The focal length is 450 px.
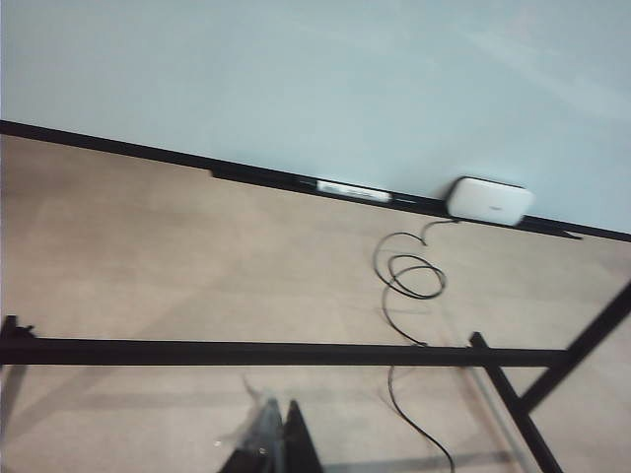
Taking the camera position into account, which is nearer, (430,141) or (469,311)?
(430,141)

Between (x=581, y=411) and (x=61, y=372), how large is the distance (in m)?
1.463

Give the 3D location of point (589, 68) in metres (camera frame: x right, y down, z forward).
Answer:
(0.344, -0.220, 0.582)

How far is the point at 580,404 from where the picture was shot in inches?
56.08

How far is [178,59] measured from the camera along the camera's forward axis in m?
0.475

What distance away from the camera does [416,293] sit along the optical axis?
1636mm

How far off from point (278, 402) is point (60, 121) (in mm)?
839

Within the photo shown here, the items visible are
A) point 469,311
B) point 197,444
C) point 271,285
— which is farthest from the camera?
point 469,311

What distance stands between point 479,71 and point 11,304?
116.9 cm

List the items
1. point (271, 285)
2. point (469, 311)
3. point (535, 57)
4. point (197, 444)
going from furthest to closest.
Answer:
point (469, 311) → point (271, 285) → point (197, 444) → point (535, 57)

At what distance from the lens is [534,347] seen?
158.8 centimetres

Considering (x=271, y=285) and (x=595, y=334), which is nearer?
(x=595, y=334)

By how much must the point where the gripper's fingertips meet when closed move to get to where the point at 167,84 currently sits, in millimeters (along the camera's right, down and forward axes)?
(-162, -205, 394)

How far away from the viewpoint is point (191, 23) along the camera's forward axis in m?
0.455

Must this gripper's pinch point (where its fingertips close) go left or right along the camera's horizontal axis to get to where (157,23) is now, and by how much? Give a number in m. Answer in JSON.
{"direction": "left", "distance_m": 0.157}

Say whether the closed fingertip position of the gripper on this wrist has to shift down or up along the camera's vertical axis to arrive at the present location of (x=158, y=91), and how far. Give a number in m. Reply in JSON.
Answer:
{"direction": "up", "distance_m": 0.199}

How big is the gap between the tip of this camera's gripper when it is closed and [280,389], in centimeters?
111.0

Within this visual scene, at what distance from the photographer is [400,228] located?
1.984m

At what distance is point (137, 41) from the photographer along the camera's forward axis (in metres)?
0.457

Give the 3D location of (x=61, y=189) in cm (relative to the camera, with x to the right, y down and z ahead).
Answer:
(-88.0, -16.2, 150.9)

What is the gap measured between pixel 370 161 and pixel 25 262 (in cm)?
108.5

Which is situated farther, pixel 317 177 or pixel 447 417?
pixel 447 417

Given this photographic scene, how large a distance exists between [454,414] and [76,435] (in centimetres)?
92.8

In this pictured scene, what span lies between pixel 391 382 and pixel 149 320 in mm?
687

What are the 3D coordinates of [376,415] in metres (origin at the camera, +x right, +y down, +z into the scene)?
(0.135, 0.463, 1.168)

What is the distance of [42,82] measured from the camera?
462 millimetres

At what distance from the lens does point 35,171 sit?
1.541m
